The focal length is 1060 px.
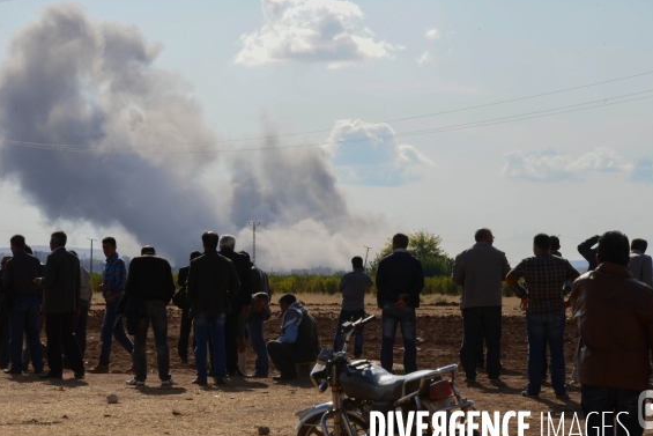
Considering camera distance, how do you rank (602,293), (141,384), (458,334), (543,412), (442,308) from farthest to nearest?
(442,308)
(458,334)
(141,384)
(543,412)
(602,293)

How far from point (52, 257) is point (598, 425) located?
9522mm

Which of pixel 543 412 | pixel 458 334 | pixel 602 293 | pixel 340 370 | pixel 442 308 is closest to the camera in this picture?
pixel 602 293

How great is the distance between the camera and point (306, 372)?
1475cm

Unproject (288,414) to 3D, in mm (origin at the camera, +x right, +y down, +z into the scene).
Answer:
(-396, 2039, 11051)

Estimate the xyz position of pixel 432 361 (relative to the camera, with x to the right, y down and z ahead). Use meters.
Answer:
(1.78, 2.40, 17.82)

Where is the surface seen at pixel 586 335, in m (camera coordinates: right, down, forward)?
(1.60, 0.72, 6.55)

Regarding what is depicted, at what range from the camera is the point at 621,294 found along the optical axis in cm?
641

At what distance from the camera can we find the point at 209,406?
11729mm

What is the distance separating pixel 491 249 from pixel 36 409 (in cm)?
618

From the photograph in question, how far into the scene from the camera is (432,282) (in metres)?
64.1

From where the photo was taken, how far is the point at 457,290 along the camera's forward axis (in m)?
62.6

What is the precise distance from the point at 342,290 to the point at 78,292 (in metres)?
4.70

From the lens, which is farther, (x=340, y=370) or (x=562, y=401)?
(x=562, y=401)

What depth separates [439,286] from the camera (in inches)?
2474

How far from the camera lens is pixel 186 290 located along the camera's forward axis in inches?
554

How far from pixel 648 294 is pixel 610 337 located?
341mm

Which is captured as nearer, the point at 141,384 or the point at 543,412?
the point at 543,412

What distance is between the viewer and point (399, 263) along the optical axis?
14247mm

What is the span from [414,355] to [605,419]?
7.96 metres

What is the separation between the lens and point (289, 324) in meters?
14.6

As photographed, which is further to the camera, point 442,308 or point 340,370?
point 442,308

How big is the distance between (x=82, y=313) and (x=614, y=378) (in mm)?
11341
